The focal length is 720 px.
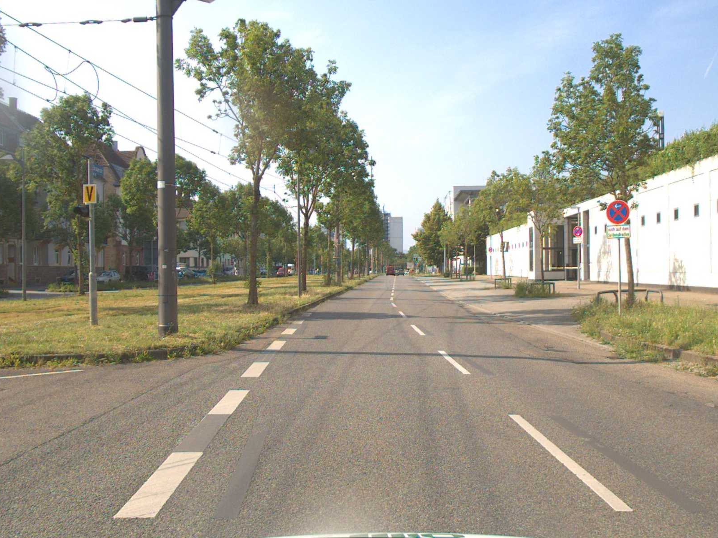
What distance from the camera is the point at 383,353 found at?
13591 mm

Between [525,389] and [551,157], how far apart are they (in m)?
16.2

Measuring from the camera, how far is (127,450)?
636 centimetres

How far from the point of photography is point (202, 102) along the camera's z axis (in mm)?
22028

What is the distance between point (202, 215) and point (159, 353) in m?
49.7

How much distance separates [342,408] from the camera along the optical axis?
320 inches

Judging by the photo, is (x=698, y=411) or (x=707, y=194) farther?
(x=707, y=194)

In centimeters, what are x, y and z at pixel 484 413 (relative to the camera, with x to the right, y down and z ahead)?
(138, 151, 792)

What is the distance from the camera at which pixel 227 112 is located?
22353mm

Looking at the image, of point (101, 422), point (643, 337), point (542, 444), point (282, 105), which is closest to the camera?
point (542, 444)

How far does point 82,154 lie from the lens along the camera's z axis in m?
35.3

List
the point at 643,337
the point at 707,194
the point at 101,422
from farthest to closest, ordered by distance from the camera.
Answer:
1. the point at 707,194
2. the point at 643,337
3. the point at 101,422

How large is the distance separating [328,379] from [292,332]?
24.5ft

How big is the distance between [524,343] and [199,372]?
767cm

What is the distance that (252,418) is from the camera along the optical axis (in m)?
7.65

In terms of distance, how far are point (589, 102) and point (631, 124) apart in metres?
3.79

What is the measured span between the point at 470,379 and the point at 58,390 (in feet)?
18.1

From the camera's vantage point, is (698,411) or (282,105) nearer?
(698,411)

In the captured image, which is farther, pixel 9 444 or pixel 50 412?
pixel 50 412

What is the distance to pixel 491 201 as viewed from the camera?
49.2 meters

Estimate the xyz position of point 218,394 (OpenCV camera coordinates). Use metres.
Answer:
(-1.77, 1.50, 9.14)

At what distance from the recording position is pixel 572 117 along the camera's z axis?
22.5 m

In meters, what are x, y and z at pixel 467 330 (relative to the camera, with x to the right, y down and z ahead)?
(2.87, 1.53, 19.02)
